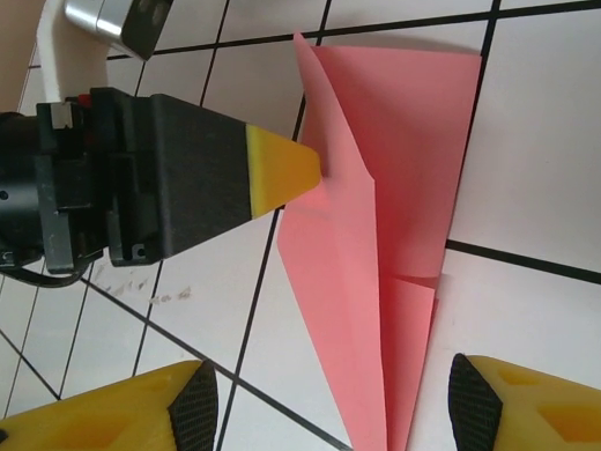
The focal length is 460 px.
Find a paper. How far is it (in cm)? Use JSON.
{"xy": [361, 243], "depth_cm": 19.0}
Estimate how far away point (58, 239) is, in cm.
15.0
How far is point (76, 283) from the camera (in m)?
0.395
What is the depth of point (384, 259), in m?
0.206
